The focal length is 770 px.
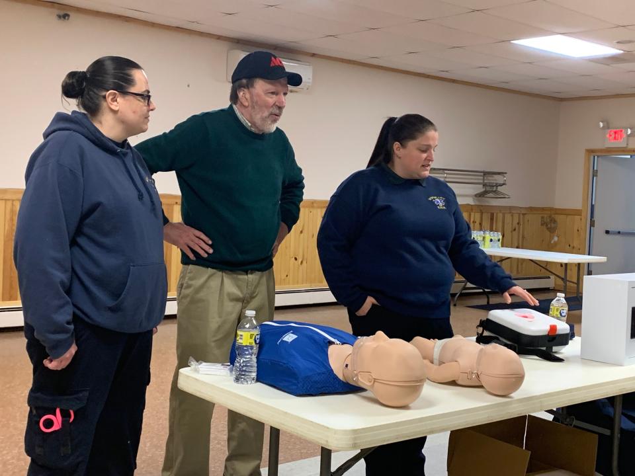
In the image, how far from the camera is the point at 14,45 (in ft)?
19.6

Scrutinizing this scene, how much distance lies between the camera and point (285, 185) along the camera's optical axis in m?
3.12

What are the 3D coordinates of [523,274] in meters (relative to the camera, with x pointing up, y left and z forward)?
(-0.49, -2.79, 10.48)

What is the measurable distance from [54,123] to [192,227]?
80 centimetres

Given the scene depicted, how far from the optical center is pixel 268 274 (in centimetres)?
296

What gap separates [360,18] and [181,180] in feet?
12.5

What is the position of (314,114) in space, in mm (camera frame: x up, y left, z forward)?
(1268, 31, 7965)

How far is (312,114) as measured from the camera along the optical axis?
795 centimetres

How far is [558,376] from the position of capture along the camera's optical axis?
2.31 metres

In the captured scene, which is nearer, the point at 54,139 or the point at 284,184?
the point at 54,139

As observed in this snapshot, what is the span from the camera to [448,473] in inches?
101

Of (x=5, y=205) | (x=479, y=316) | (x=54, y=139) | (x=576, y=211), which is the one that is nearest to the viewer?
(x=54, y=139)

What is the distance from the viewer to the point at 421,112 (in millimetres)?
9070

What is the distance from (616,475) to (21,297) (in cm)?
201

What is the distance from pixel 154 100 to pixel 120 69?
15.5 ft

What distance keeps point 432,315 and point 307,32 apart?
4.46m

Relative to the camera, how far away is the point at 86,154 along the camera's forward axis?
2082 mm

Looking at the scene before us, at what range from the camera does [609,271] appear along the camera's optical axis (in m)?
10.5

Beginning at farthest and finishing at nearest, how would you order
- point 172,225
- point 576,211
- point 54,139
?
point 576,211 > point 172,225 > point 54,139

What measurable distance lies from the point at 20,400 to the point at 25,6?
328cm

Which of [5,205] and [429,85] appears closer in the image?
[5,205]

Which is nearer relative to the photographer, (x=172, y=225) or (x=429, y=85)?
(x=172, y=225)

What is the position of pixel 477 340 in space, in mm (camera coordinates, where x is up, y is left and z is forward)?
(-347, -544, 2629)
